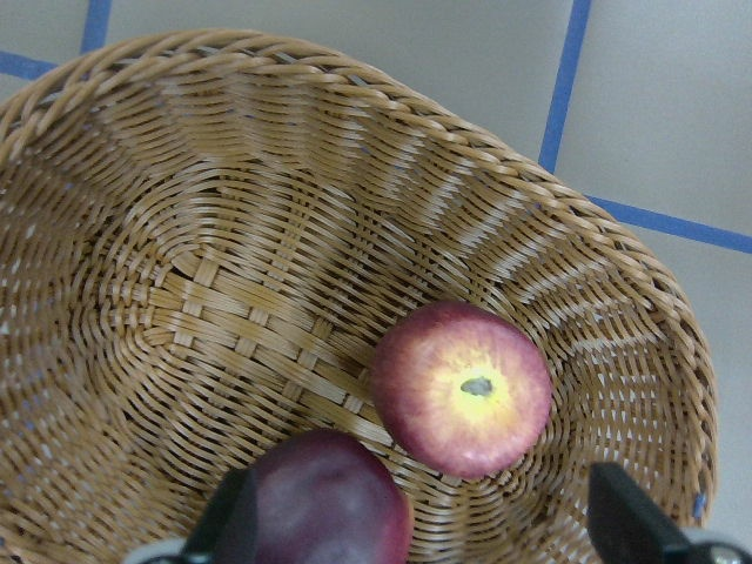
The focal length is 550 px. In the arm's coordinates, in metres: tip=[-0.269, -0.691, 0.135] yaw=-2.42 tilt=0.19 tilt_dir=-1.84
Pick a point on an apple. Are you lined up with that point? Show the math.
Apple: at (461, 381)
Going straight down, the gripper lands at: (379, 415)
Gap right in the image ≈ 0.030 m
Gap up in the image ≈ 0.016 m
Image right, in the arm's axes = (cos(yaw), sin(yaw)) = (cos(-2.42), sin(-2.42)) = (-0.751, -0.661)
Image up, in the arm's axes = (-sin(yaw), cos(yaw)) = (0.661, -0.751)
Move = gap right × image right + gap up × image up = 0.030 × (-0.751, -0.661) + 0.016 × (0.661, -0.751) = (-0.012, -0.032) m
New position = tip + move = (-0.269, -0.691) + (-0.012, -0.032) = (-0.281, -0.723) m
Length of the move = √((-0.012)² + (-0.032)²) = 0.034 m
Lined up (within 0.02 m)? 0.034 ≥ 0.02, so no
